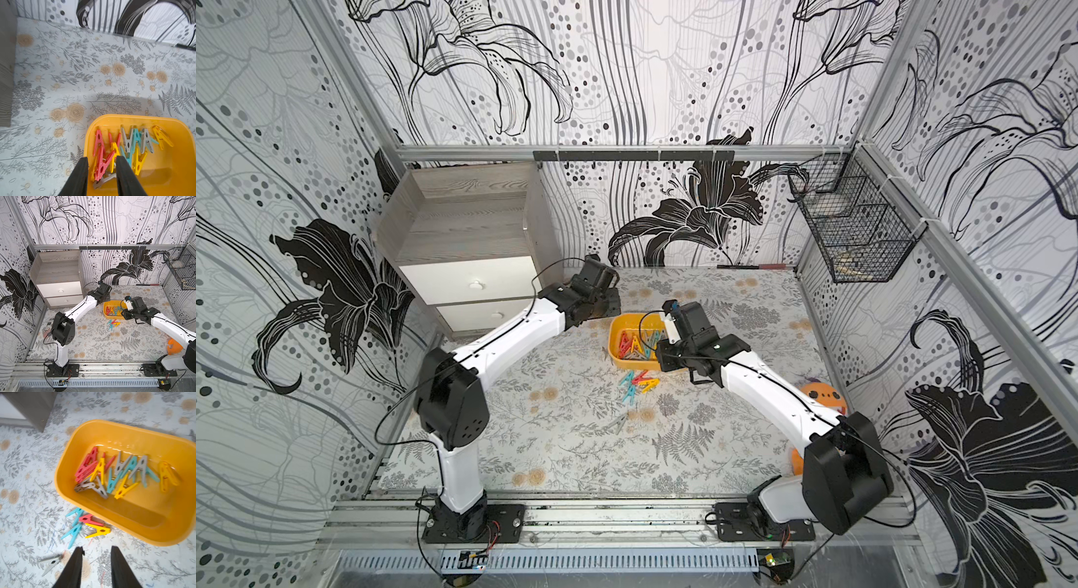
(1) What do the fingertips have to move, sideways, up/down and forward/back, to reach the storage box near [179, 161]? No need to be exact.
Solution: 8 inches to the right / 6 inches down / 4 inches forward
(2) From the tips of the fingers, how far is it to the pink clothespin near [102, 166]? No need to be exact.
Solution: approx. 6 inches
